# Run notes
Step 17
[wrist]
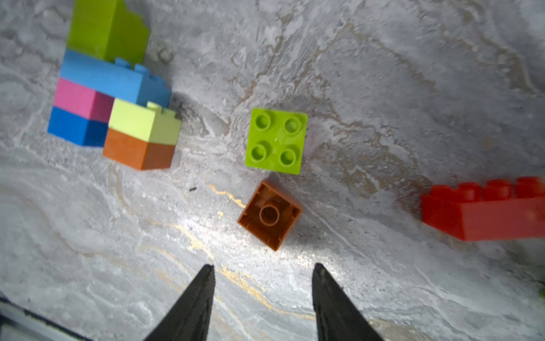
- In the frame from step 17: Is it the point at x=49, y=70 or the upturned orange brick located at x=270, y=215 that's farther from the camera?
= point at x=49, y=70
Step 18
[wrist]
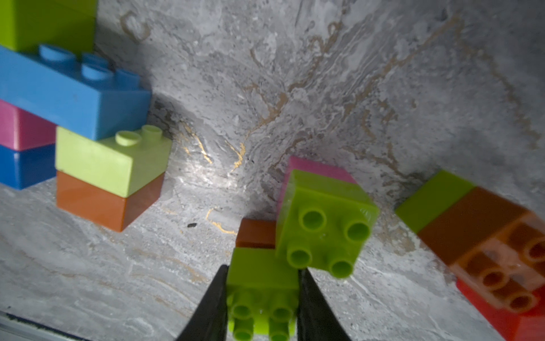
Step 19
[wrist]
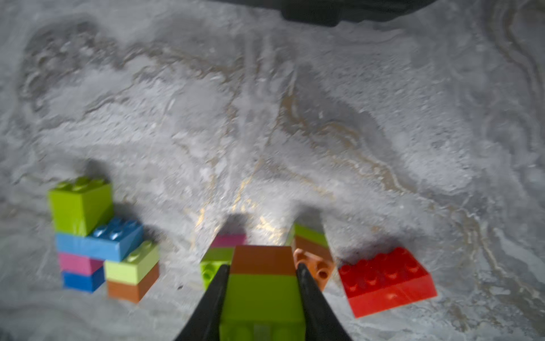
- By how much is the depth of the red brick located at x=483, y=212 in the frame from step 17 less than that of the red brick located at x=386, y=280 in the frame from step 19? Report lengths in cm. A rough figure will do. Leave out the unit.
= 5
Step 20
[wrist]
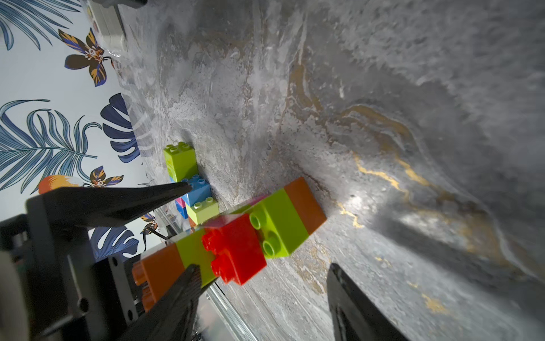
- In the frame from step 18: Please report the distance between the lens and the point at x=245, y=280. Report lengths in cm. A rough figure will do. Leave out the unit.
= 8
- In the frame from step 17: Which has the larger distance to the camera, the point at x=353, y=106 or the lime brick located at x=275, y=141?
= point at x=353, y=106
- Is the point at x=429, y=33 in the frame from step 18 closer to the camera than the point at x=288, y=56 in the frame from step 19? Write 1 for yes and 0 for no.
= 1
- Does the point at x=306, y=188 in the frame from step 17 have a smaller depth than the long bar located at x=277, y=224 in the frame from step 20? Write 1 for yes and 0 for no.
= 0
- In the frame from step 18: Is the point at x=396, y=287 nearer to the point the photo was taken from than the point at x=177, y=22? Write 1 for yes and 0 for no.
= 0
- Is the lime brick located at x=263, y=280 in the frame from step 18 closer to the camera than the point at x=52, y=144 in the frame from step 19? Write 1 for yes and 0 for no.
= 1
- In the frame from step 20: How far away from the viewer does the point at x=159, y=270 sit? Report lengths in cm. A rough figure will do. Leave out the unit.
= 12
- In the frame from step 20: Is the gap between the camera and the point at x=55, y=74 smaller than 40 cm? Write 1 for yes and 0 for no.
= 0
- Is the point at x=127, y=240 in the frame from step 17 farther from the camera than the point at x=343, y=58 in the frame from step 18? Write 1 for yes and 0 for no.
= 1
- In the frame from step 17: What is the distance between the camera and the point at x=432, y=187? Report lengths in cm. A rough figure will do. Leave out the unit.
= 13
